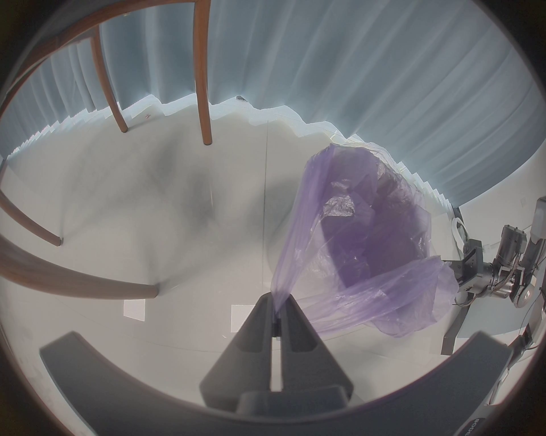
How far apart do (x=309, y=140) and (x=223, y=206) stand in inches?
17.21

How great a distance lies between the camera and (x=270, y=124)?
51.3 cm

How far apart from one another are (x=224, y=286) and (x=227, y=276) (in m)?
0.02

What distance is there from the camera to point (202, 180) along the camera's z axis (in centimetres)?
35.4

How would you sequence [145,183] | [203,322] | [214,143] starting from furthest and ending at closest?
[214,143]
[145,183]
[203,322]

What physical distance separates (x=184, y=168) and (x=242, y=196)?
0.589 ft

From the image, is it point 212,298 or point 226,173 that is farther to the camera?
point 226,173

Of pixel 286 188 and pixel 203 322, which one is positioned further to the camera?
pixel 286 188

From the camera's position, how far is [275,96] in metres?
0.46

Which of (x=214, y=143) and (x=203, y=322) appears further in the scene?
(x=214, y=143)

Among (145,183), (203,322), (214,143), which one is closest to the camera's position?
(203,322)

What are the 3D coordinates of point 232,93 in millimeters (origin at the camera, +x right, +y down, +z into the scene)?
(-160, -480, 449)

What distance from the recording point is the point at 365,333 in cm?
32.0

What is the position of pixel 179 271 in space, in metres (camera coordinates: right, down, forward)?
(-0.198, 0.112, 0.266)

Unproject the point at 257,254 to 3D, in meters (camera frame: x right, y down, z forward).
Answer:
(-0.038, 0.083, 0.334)

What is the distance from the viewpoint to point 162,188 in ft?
1.03

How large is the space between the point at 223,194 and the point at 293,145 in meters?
0.32

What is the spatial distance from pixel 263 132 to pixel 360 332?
2.358ft

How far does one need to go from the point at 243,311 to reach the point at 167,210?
287 millimetres

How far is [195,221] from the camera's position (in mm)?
315

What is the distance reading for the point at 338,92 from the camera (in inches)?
17.12

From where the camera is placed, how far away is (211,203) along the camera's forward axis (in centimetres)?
34.1

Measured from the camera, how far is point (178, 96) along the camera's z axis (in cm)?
40.2
